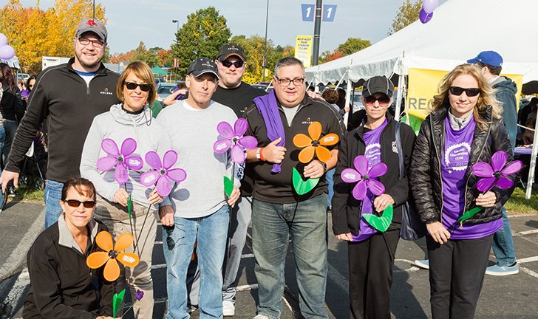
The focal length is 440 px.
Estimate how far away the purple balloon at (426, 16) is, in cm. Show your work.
Edges: (428, 12), (423, 24)
Real size ≈ 23.4 cm
Size in pixels = √((428 - 423)² + (24 - 12)²) = 13 px
Depth = focal length × real size / size in pixels = 440 × 23.4 / 13 = 792.0 cm
